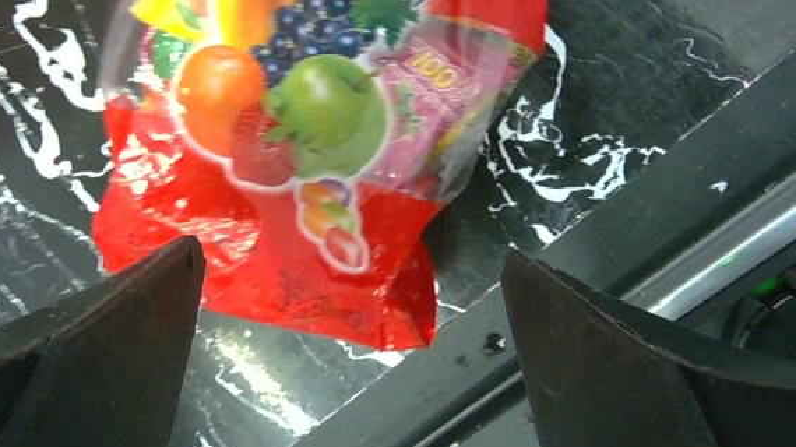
distance from fingertips to the red candy bag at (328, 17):
2.8 inches
